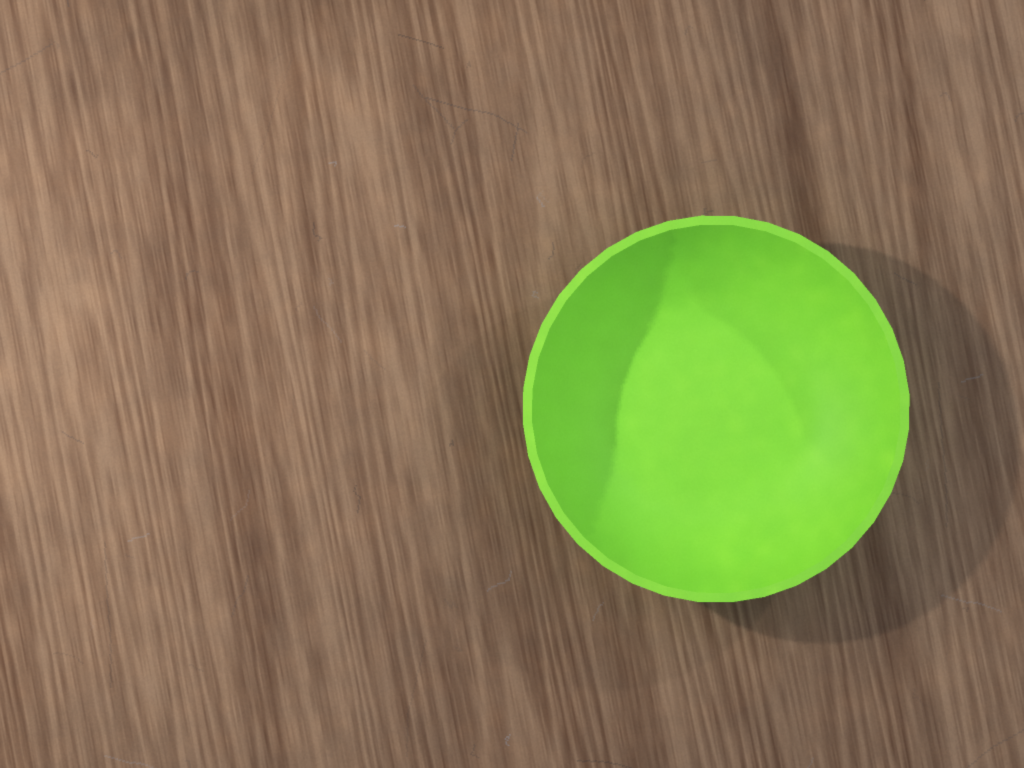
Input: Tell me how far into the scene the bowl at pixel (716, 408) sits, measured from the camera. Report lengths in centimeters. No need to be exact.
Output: 68 cm.
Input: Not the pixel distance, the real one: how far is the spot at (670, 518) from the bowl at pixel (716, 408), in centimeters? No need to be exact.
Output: 4 cm.
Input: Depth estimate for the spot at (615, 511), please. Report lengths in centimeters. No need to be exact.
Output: 67 cm.
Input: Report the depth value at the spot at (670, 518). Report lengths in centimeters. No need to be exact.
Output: 67 cm.
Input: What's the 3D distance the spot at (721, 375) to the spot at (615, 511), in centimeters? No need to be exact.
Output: 6 cm.
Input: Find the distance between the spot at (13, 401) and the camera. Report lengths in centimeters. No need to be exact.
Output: 68 cm.
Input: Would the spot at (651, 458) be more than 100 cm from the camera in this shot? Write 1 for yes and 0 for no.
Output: 0
